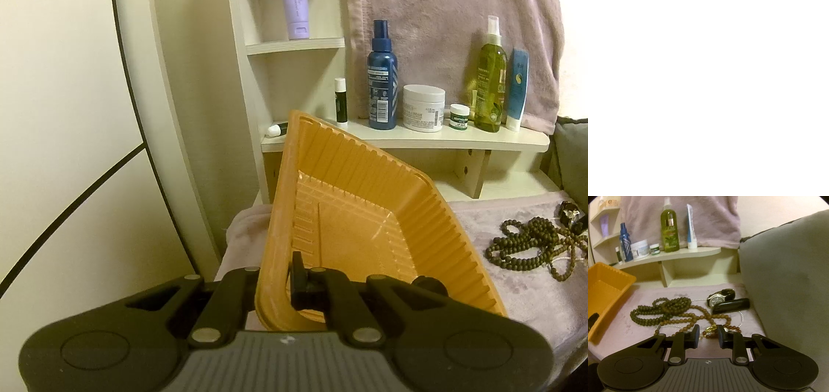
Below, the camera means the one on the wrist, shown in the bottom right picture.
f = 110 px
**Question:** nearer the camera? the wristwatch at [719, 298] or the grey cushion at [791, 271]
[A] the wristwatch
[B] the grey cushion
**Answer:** B

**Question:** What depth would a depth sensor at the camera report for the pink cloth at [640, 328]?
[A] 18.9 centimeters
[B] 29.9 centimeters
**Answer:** A

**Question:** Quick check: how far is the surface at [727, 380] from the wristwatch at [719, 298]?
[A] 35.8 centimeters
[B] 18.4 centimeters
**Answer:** B

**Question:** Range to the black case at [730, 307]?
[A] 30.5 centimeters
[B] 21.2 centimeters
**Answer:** B

